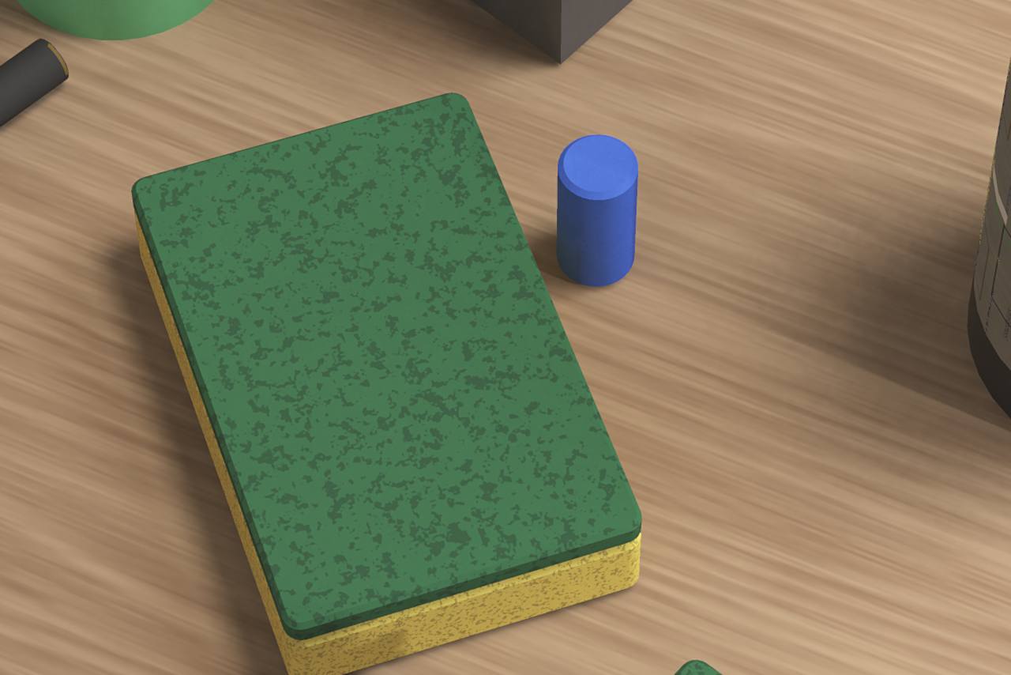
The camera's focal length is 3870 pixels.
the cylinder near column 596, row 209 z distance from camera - 77cm
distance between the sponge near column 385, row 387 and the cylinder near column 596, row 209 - 6cm
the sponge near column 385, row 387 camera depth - 75cm
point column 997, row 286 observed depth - 76cm
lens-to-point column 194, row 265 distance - 77cm
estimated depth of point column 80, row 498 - 77cm
